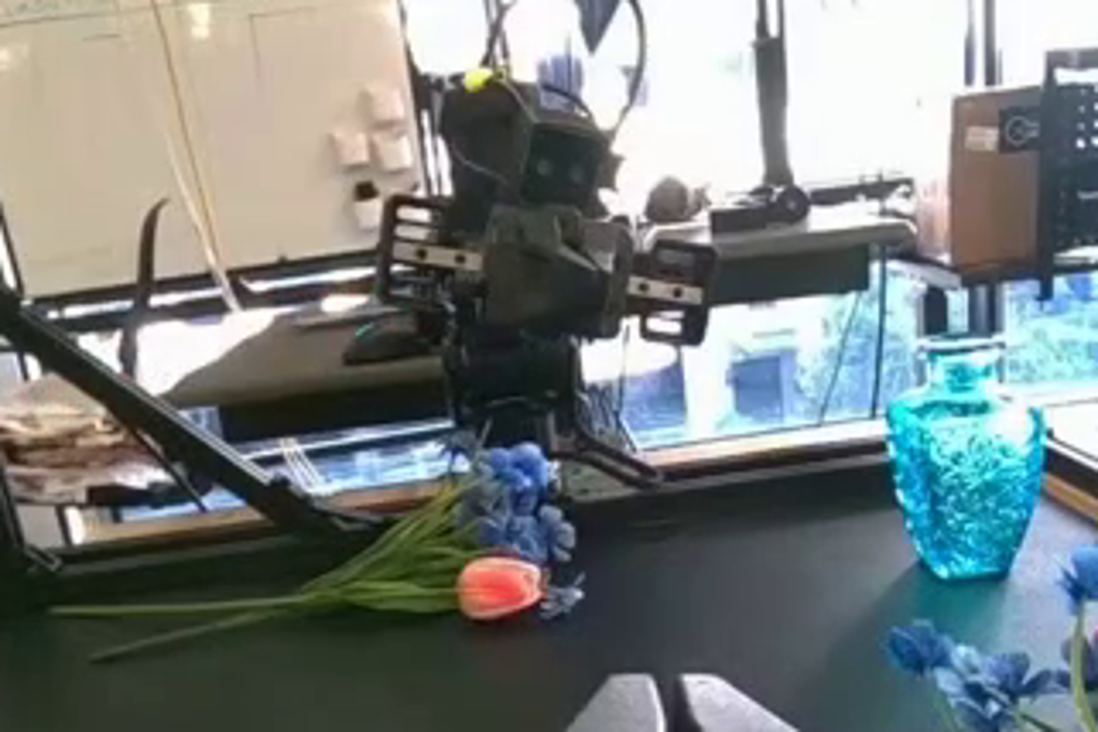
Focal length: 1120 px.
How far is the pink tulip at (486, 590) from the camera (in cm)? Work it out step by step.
Real size ~ 4.7 cm
Endpoints: (456, 590), (542, 590)
Size in pixels = 542 - 456 = 86 px
Depth = focal length * real size / size in pixels = 1120 * 4.7 / 86 = 61.2 cm
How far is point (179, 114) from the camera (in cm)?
298.9
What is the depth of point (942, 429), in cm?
58.5
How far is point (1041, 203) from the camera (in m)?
2.25
